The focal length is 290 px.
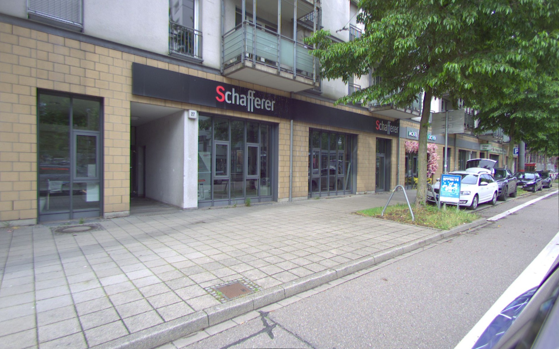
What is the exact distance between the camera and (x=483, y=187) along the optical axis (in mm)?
11829

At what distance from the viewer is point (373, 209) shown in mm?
9559

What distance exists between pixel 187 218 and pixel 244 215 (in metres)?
1.54

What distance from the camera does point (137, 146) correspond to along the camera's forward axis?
492 inches

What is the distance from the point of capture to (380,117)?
1545 cm

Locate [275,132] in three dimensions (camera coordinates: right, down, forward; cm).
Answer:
(-1, -148, 1135)

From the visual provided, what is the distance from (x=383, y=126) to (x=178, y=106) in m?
11.3

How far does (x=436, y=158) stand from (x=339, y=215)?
51.0 ft

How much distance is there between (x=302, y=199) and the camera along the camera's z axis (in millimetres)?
11898

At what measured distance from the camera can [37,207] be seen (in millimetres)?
6738

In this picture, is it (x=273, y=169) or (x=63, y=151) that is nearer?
(x=63, y=151)

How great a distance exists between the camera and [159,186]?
1041 centimetres

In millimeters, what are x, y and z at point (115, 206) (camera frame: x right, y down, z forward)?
(-4143, 873, 7460)

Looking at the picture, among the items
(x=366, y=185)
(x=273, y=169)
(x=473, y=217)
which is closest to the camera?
(x=473, y=217)

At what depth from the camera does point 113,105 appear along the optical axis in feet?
24.3

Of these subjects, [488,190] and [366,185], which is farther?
[366,185]

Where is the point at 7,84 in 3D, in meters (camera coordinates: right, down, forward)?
(-5.65, -1.76, 6.10)

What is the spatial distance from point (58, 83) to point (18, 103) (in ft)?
2.89

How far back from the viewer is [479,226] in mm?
8133

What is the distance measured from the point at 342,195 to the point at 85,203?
10413mm

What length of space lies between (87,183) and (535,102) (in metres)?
24.8

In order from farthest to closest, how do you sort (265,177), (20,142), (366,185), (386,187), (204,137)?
(204,137)
(386,187)
(366,185)
(265,177)
(20,142)

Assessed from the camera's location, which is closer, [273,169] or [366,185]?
[273,169]
